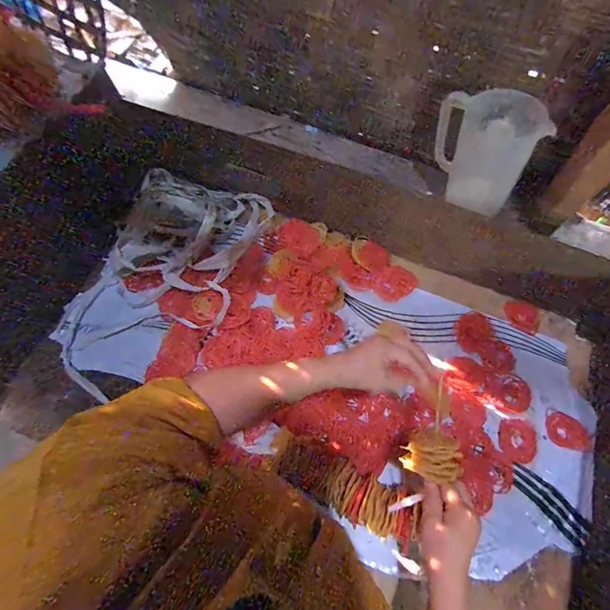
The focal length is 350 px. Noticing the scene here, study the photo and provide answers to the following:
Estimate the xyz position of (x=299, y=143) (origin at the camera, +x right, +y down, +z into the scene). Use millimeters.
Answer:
(-9, -328, 707)

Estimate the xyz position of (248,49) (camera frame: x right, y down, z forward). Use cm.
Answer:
(-10.1, -46.4, 63.7)

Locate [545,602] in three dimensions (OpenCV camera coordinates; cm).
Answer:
(33.4, 41.3, 48.1)

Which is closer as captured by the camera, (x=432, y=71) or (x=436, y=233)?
(x=432, y=71)

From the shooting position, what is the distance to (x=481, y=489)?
0.537 meters

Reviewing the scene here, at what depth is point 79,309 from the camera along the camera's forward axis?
26.49 inches

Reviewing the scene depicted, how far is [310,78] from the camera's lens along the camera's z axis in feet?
2.043

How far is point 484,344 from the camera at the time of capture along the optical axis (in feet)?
2.052

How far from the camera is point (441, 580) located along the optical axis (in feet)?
1.228

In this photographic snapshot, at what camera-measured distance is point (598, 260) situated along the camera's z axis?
0.551 metres

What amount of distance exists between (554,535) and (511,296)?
1.242ft

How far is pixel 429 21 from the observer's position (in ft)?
1.583

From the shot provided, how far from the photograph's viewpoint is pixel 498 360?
616 millimetres

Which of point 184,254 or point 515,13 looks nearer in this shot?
point 515,13

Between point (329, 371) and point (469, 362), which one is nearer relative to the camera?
point (329, 371)

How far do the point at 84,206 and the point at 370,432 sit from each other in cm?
61.4

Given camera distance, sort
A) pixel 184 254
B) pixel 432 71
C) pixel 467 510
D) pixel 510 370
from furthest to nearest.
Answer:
pixel 184 254
pixel 510 370
pixel 432 71
pixel 467 510

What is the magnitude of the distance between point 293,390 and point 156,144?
0.535m

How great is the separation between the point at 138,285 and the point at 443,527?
611 mm

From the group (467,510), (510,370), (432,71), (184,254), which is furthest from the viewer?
(184,254)

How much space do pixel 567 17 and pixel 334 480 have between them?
68.1 centimetres

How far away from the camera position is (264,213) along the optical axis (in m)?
0.730

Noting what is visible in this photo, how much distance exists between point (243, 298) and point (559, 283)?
56.6cm
